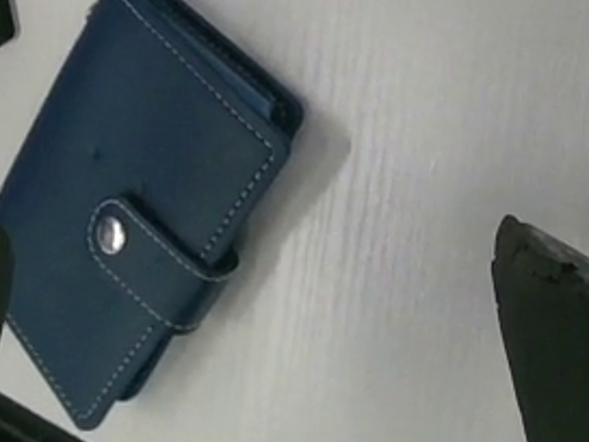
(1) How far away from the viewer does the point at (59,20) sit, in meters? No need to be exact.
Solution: Approximately 0.26 m
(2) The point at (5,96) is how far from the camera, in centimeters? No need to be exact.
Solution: Approximately 27 cm
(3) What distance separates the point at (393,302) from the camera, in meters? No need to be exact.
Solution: Approximately 0.20 m
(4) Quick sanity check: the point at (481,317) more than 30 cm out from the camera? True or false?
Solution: False
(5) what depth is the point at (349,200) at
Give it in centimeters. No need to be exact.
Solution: Approximately 20 cm
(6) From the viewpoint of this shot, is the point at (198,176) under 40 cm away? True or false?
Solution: True
